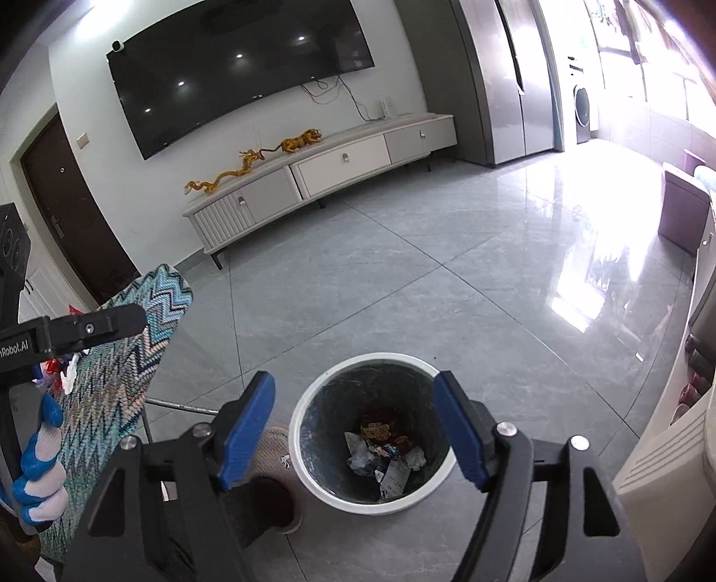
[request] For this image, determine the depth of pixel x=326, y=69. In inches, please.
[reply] 48.6 in
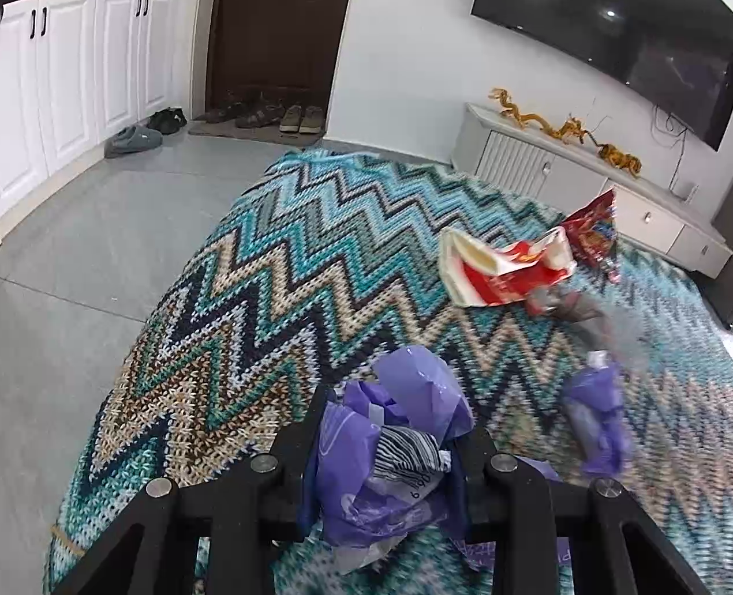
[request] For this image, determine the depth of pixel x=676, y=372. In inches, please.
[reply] 8.8 in
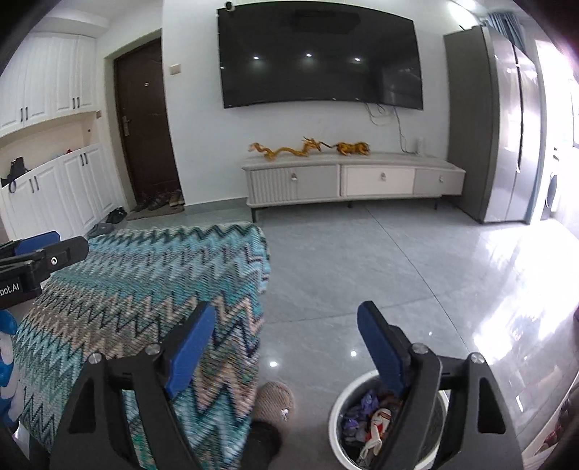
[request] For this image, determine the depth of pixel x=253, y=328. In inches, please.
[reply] 10.8 in
